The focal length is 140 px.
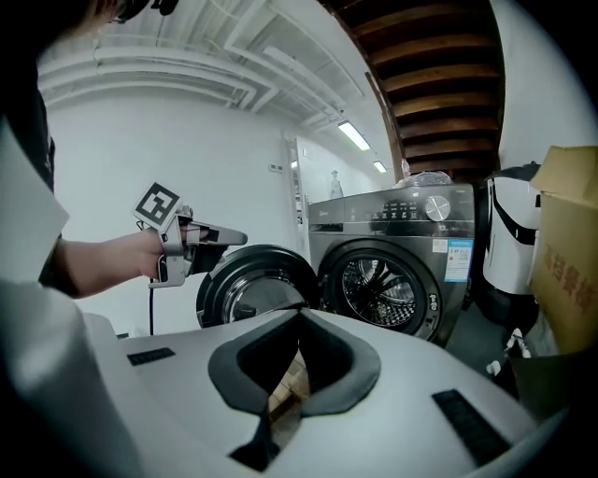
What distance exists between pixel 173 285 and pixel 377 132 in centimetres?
350.2

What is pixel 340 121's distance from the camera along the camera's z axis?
5.898 feet

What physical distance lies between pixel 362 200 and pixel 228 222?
1297 millimetres

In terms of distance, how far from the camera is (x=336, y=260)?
1.770 ft

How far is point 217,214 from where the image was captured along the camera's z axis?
4.082 ft

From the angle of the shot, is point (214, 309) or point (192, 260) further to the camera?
point (214, 309)

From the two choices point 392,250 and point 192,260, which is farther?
point 392,250

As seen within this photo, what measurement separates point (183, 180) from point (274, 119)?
1462mm

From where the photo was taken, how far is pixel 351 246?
1.564 ft

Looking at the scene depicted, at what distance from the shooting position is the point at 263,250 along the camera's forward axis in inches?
18.91

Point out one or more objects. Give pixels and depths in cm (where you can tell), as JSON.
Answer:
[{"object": "door", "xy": [257, 285]}, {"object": "drum", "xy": [385, 285], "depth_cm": 80.6}]

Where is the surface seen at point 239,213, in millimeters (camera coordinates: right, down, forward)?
(-638, -290, 1407)

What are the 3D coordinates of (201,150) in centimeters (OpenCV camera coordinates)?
(-95.5, -87.2, 106.2)

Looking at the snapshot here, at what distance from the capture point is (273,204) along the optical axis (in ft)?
5.544

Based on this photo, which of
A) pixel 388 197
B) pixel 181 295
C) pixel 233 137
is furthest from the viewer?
pixel 233 137

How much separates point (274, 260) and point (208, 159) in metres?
1.341

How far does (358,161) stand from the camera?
3420 millimetres

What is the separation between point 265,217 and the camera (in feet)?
5.350
